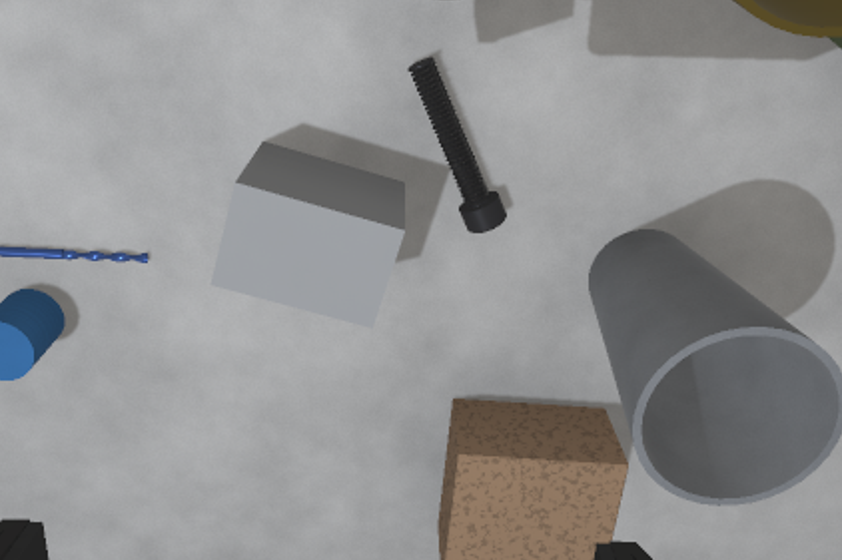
Query: How far is the cup located at (721, 393) displaced sideways from the gripper fingers in centimeters? Round it.
Result: 13 to the right
Query: How far ahead of the fingertips is the block located at (312, 234), measured along the gripper's pointing direction in centimeters? Round it. Leave out the unit.
Result: 18
Query: The bolt located at (457, 150): lateral and vertical shift needed to align the TCP in centimeters? Round it.
Result: 3 to the right, 0 up
